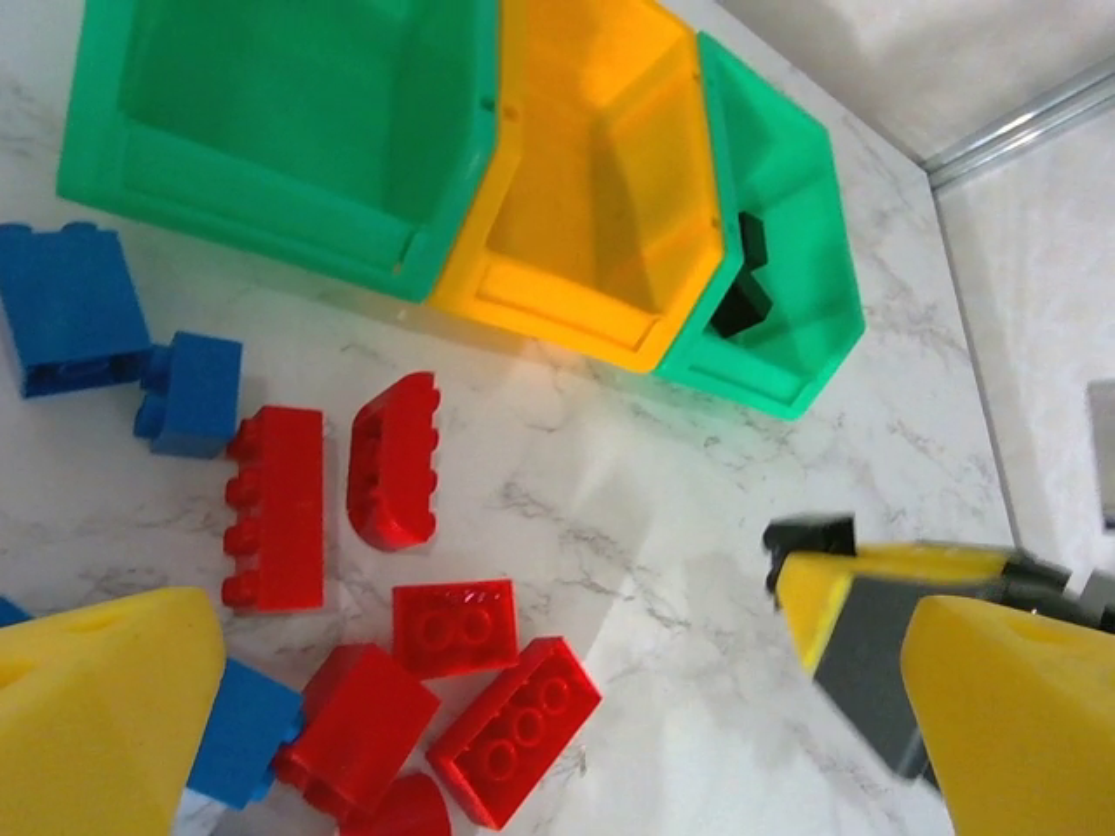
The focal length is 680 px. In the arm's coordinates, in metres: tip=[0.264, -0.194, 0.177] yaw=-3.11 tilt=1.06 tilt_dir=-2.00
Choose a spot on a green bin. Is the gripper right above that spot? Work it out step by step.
Green bin: pixel (310, 134)
Spot straight below the gripper: (237, 656)
Offset right in the picture ≈ -0.008 m (measured in the arm's xy plane; from this camera angle, the point appears right of the landing spot)
Offset up in the picture ≈ 0.207 m
Picture right, in the arm's axes = (cos(yaw), sin(yaw)) = (cos(-3.11), sin(-3.11)) = (-1.000, -0.032)
Picture up, in the arm's axes = (-sin(yaw), cos(yaw)) = (0.032, -1.000)
Move = offset right · picture right + offset up · picture up = -0.008 · (-1.000, -0.032) + 0.207 · (0.032, -1.000) = (0.015, -0.207) m
New position = tip + move = (0.264, -0.194) + (0.015, -0.207) = (0.279, -0.401) m
Distance to move = √(0.015² + (-0.207)²) = 0.208 m
Lined up (within 0.02 m)? 0.208 ≥ 0.02, so no
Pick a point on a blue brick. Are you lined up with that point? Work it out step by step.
Blue brick: pixel (67, 295)
Spot straight below the gripper: (237, 656)
Offset right in the picture ≈ -0.070 m
Offset up in the picture ≈ 0.091 m
Picture right, in the arm's axes = (cos(yaw), sin(yaw)) = (cos(-3.11), sin(-3.11)) = (-1.000, -0.032)
Picture up, in the arm's axes = (-sin(yaw), cos(yaw)) = (0.032, -1.000)
Move = offset right · picture right + offset up · picture up = -0.070 · (-1.000, -0.032) + 0.091 · (0.032, -1.000) = (0.073, -0.089) m
New position = tip + move = (0.264, -0.194) + (0.073, -0.089) = (0.337, -0.283) m
Distance to move = √(0.073² + (-0.089)²) = 0.115 m
Lined up (within 0.02 m)? 0.115 ≥ 0.02, so no
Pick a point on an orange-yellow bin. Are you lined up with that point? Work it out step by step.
Orange-yellow bin: pixel (589, 244)
Spot straight below the gripper: (237, 656)
Offset right in the picture ≈ 0.141 m
Offset up in the picture ≈ 0.216 m
Picture right, in the arm's axes = (cos(yaw), sin(yaw)) = (cos(-3.11), sin(-3.11)) = (-1.000, -0.032)
Picture up, in the arm's axes = (-sin(yaw), cos(yaw)) = (0.032, -1.000)
Move = offset right · picture right + offset up · picture up = 0.141 · (-1.000, -0.032) + 0.216 · (0.032, -1.000) = (-0.134, -0.221) m
New position = tip + move = (0.264, -0.194) + (-0.134, -0.221) = (0.130, -0.415) m
Distance to move = √((-0.134)² + (-0.221)²) = 0.258 m
Lined up (within 0.02 m)? 0.258 ≥ 0.02, so no
